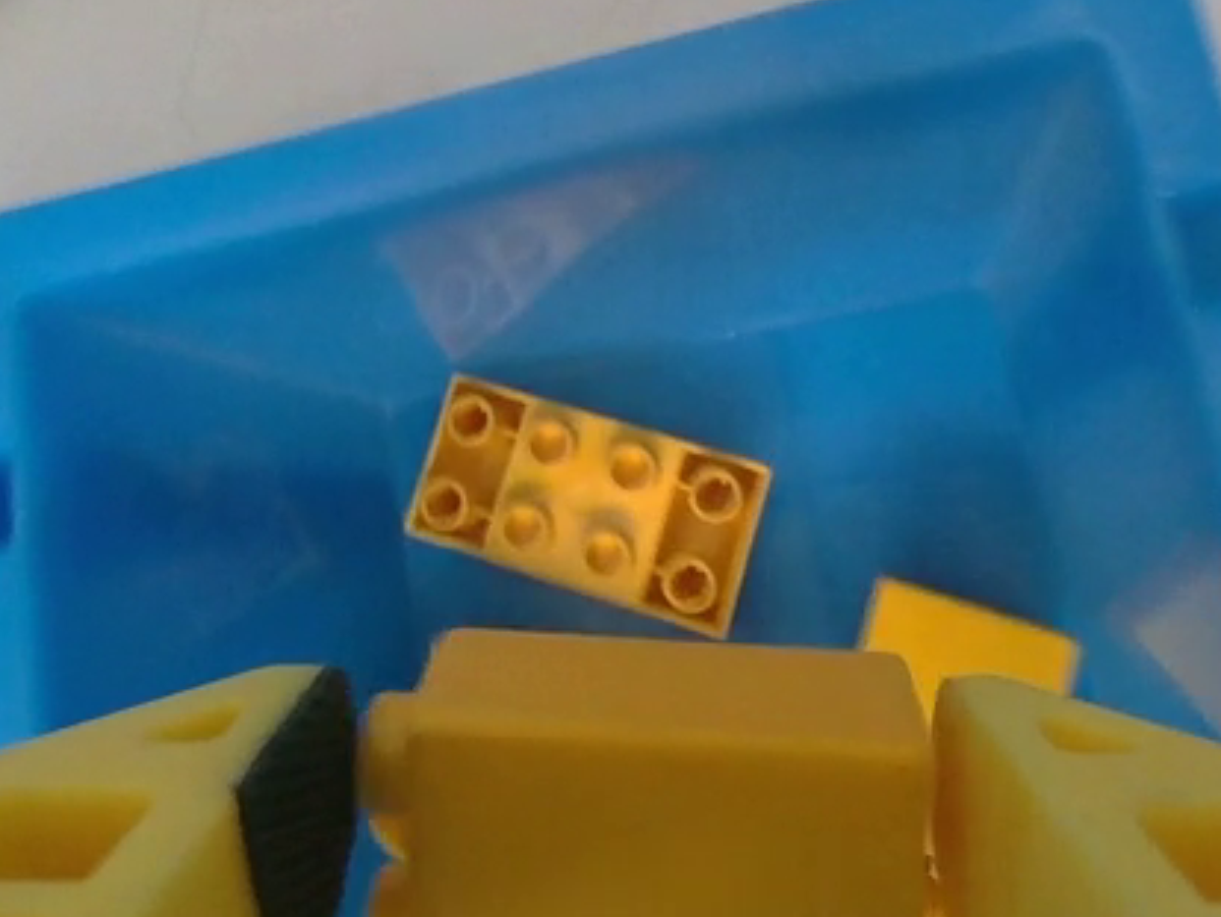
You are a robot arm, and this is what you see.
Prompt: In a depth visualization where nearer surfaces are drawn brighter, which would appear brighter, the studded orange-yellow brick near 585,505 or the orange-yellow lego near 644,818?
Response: The orange-yellow lego.

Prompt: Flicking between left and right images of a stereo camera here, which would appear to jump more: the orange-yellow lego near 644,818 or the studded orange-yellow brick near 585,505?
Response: The orange-yellow lego.

